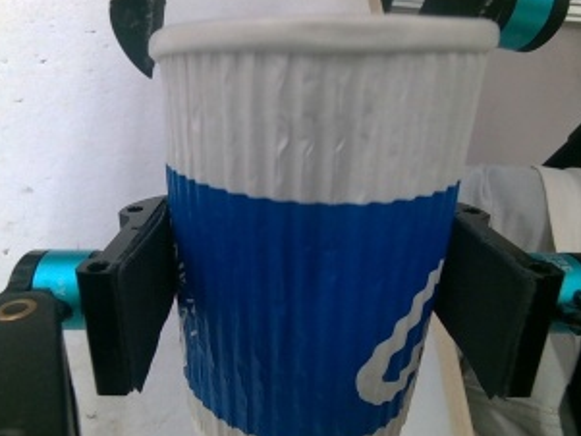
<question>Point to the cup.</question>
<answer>column 315, row 244</answer>
